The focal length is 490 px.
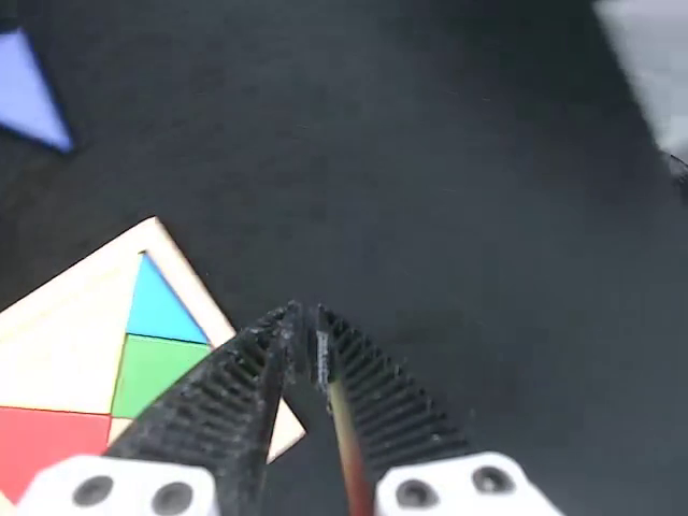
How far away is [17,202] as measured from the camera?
0.204 meters

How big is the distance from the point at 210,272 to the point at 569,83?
0.231 meters

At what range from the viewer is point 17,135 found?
0.205 meters

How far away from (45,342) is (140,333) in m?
0.037

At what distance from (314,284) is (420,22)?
0.153 m

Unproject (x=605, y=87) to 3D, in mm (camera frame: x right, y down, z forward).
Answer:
(161, -98, 296)

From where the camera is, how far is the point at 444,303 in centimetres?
26.2

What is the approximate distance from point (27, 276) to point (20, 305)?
1.3 cm

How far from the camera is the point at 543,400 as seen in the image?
0.916 feet

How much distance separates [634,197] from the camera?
0.982 feet

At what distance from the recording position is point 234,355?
0.109 metres

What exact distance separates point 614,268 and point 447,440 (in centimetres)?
25.5

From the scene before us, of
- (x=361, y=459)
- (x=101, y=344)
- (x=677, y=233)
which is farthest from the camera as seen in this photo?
(x=677, y=233)

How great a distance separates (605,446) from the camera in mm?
292

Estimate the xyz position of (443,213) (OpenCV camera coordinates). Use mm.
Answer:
(57, -20, 264)

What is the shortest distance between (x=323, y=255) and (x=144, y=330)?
88 mm

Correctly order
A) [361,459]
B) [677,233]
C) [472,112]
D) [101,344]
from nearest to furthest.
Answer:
[361,459]
[101,344]
[472,112]
[677,233]

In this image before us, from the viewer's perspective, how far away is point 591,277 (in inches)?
11.44

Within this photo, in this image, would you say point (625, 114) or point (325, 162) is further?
point (625, 114)

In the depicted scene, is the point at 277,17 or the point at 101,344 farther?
the point at 277,17

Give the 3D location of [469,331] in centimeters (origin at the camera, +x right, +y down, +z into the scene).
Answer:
(7.1, 4.4, 26.6)

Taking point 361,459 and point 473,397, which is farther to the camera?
point 473,397

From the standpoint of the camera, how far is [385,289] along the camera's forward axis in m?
0.252
